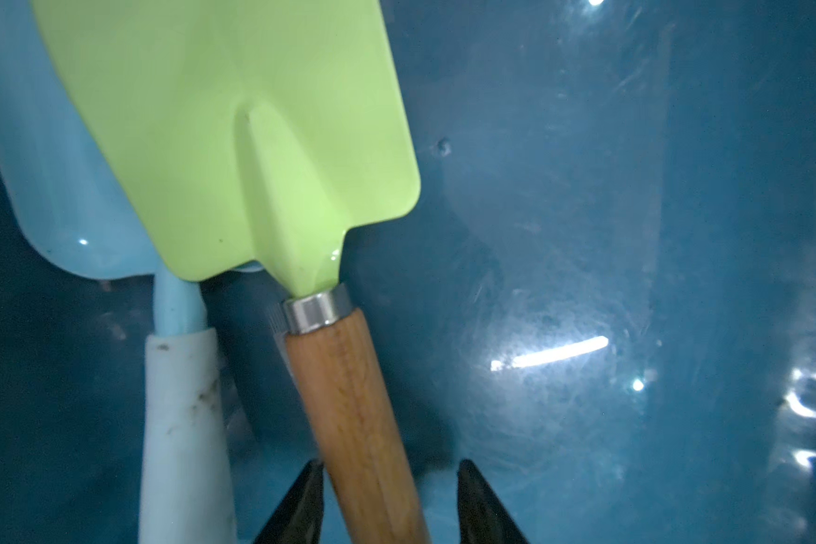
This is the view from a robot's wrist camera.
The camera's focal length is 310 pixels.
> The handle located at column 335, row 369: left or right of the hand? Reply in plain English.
Going by the photo, left.
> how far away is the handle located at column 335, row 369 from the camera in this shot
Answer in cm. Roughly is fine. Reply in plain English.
It's about 7 centimetres away.
